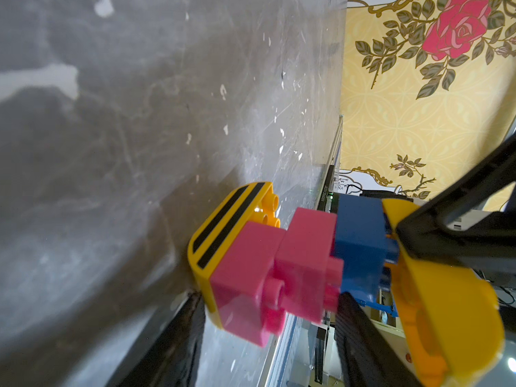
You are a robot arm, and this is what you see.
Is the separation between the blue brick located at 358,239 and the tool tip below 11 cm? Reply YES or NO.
YES.
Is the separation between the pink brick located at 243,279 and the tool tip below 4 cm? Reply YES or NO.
YES.
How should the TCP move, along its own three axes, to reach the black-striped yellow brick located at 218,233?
Left 1.9 cm, up 2.4 cm, forward 1.4 cm.
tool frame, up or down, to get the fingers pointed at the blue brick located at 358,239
Up.
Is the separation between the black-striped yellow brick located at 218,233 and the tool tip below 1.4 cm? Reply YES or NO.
NO.
